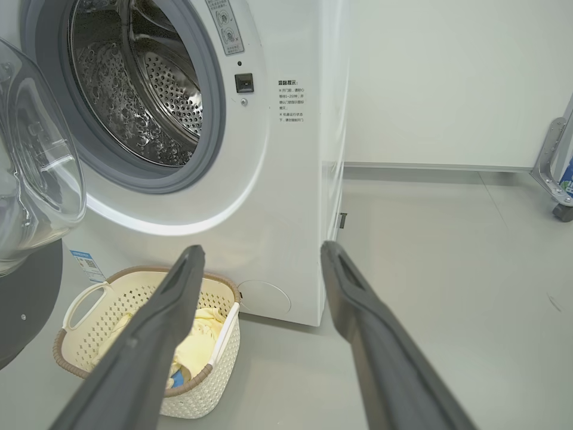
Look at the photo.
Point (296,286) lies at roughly 19.9in from the camera.
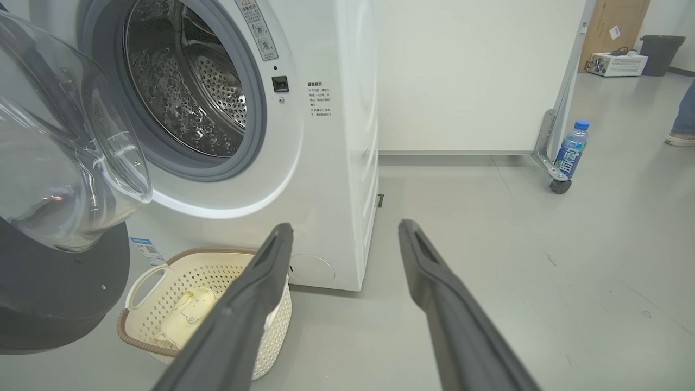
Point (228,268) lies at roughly 23.4in from the camera.
